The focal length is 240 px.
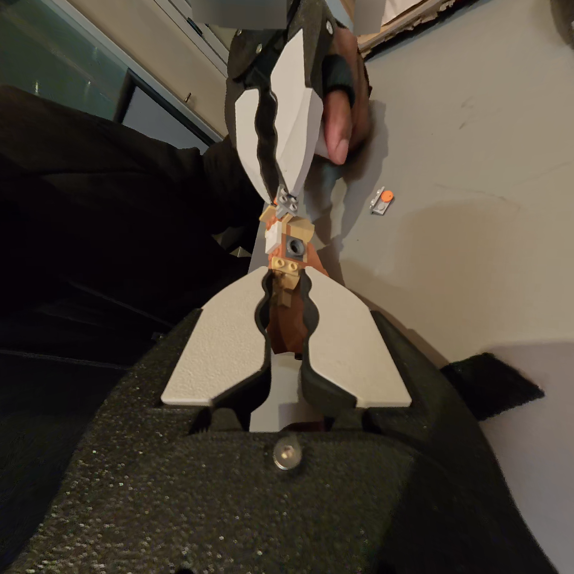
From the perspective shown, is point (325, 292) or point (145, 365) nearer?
point (145, 365)

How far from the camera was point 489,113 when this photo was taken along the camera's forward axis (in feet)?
0.497

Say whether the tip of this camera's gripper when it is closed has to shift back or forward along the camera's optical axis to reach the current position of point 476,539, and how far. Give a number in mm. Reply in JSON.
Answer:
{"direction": "back", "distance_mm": 104}

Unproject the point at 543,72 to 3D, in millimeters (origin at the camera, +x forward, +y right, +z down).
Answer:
(138, 146, -122)

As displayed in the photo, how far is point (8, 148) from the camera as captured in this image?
0.231 m

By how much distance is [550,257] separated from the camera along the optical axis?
0.104 meters

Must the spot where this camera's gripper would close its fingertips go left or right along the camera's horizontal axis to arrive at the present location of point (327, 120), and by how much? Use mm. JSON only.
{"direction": "right", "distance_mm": 26}

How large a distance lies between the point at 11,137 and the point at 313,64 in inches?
11.97

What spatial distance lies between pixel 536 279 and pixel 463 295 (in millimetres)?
27

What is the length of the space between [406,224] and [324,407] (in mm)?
137

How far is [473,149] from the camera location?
150mm

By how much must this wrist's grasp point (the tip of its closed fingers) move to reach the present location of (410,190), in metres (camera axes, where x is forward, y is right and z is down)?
(0.027, 0.088, -0.059)

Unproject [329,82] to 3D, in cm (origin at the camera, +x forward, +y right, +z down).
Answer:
(15.0, 2.7, -12.7)

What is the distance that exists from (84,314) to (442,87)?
367mm

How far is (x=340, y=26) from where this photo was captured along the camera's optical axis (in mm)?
179

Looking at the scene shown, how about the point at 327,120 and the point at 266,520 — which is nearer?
the point at 266,520

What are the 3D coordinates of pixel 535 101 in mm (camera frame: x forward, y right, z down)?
(134, 139, -103)

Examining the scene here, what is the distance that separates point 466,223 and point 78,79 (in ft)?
10.225

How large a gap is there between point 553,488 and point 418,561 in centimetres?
8.5

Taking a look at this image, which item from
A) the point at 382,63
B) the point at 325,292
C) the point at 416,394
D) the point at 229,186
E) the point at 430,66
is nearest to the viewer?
the point at 416,394

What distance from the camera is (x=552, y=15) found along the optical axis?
0.147 metres

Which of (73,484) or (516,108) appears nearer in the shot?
(73,484)

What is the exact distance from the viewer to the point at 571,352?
0.090m

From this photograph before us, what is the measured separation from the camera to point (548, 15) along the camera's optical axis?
0.489 feet

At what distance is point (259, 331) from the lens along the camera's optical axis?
8.5 cm

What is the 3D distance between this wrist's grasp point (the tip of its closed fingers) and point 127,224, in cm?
23.6

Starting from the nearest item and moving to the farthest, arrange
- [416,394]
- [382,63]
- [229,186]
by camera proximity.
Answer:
1. [416,394]
2. [382,63]
3. [229,186]
